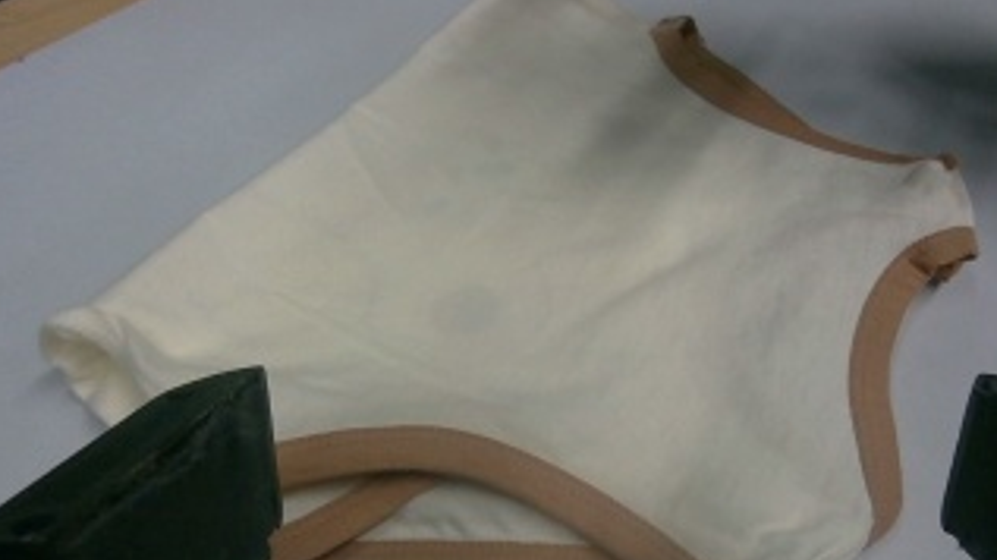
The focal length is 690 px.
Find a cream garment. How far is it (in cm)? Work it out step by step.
Pixel: (564, 281)
Edges: (207, 212), (892, 415)
Span in pixels = sqrt((892 - 207)**2 + (415 - 212)**2) = 714 px
Actual span ~ 23.6 cm
Distance = focal length * actual span / span in pixels = 690 * 23.6 / 714 = 22.8 cm
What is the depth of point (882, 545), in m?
0.178
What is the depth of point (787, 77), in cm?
31.2
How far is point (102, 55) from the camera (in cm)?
30.0
